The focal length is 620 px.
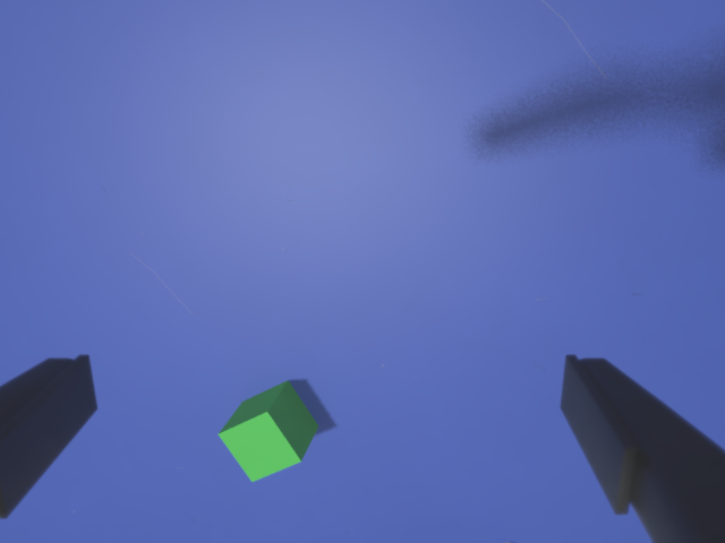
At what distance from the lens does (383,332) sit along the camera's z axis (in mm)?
320

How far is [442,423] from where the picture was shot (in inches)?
13.02

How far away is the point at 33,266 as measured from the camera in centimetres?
35.2

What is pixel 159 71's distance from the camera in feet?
0.983

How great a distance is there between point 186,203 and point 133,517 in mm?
215

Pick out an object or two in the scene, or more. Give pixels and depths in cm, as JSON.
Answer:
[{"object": "block", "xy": [270, 431], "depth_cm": 31.6}]

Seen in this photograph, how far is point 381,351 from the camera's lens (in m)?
0.324

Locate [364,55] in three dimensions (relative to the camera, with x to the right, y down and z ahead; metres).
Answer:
(0.001, -0.096, 0.277)

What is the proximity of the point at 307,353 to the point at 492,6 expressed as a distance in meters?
0.193

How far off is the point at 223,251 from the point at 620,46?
0.690ft

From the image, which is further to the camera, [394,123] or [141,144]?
[141,144]

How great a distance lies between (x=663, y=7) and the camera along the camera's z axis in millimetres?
245

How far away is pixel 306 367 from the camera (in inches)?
13.26

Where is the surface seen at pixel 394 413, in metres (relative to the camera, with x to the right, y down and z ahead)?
(0.018, 0.077, 0.335)

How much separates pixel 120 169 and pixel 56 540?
26.3 cm

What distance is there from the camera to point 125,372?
0.363m

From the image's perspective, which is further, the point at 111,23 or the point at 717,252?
the point at 111,23
